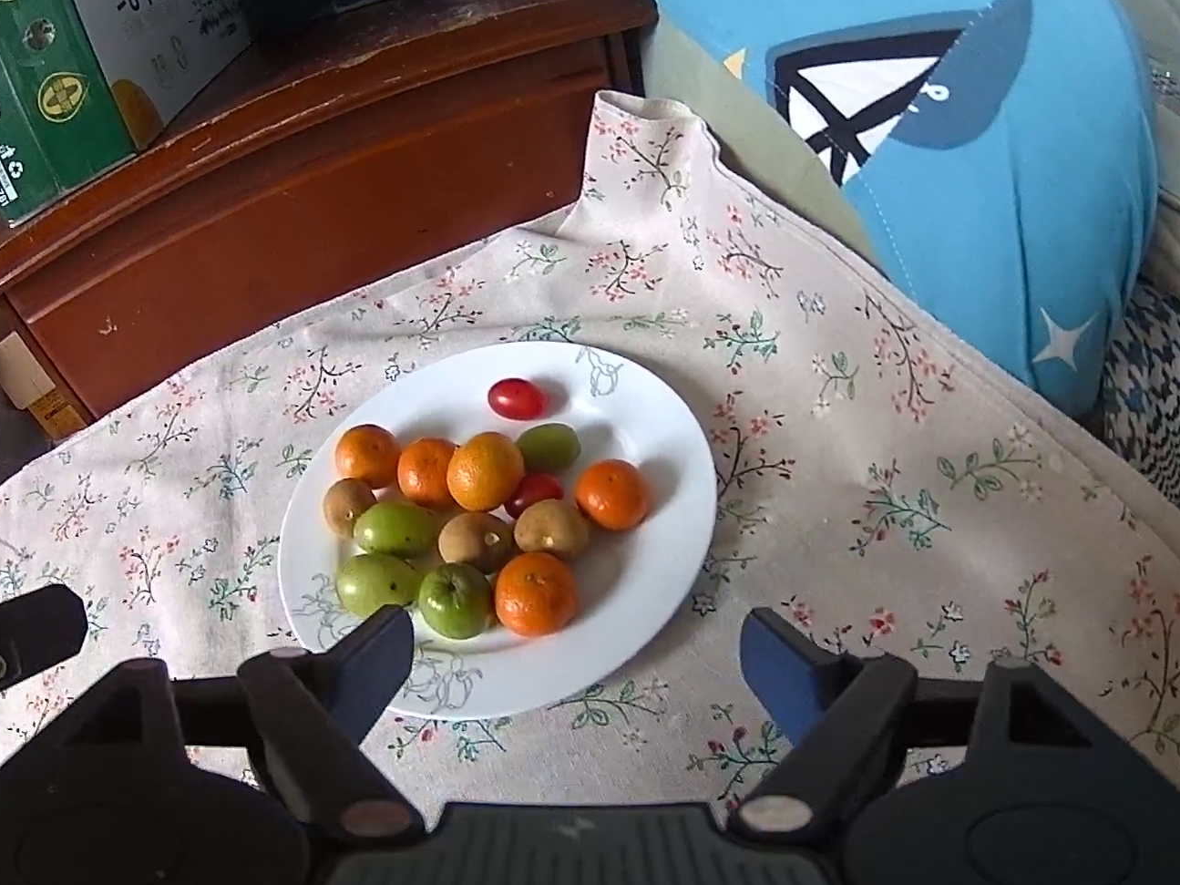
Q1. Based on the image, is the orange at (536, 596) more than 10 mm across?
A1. yes

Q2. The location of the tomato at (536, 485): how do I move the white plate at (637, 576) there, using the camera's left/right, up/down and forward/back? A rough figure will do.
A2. left 41 mm, up 35 mm, forward 25 mm

